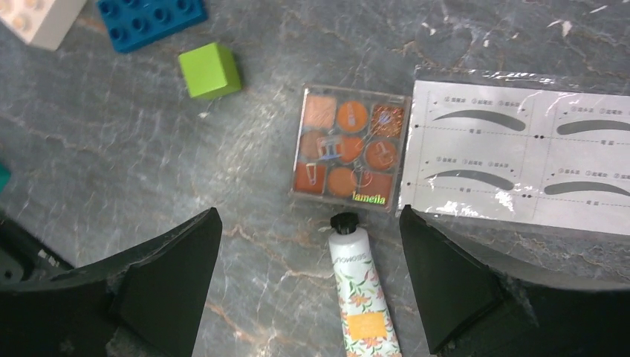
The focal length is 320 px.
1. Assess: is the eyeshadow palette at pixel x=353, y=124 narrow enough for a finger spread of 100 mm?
yes
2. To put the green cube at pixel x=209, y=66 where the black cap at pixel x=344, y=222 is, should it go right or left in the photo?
right
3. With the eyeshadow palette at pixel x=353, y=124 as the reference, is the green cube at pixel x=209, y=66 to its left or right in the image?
left
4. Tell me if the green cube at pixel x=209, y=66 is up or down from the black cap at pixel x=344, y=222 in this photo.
up
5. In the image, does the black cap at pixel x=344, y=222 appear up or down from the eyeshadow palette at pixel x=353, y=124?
down
